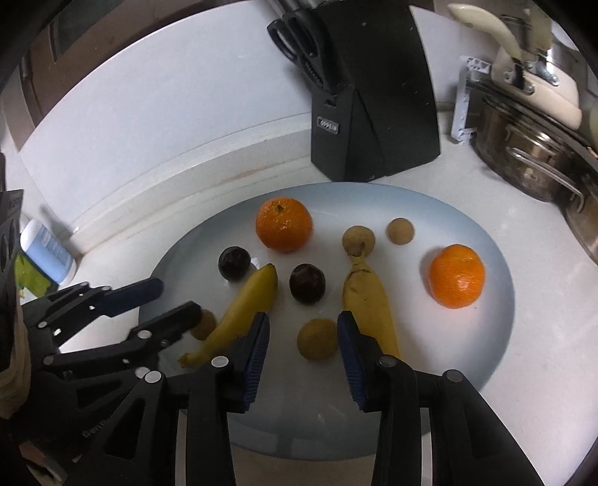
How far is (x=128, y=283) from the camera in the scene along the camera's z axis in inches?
8.51

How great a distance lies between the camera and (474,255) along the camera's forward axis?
12.8cm

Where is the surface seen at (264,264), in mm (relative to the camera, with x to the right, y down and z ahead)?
(-33, 6, 196)

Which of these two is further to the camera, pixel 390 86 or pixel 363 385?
pixel 390 86

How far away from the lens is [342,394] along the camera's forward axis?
122 mm

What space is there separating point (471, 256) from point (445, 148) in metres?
0.277

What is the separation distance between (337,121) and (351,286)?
0.544ft

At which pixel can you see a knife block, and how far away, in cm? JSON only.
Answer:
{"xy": [374, 94], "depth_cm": 16.8}

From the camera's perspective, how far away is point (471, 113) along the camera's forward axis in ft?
0.816

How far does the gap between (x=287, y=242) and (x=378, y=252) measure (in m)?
0.076

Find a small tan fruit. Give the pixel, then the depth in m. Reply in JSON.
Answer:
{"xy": [318, 339], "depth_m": 0.136}

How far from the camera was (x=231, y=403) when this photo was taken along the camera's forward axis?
0.204 feet

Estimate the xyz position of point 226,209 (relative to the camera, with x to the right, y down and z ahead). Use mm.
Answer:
(-77, -48, 221)

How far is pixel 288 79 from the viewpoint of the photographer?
9.04 inches

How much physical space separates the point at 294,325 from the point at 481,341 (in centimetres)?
13.7

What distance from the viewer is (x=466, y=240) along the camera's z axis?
16.3 centimetres

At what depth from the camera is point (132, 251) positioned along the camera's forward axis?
0.825 ft

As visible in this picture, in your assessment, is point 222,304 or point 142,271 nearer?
point 222,304

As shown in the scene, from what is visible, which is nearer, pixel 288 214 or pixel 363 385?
pixel 363 385

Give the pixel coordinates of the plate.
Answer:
(497, 337)
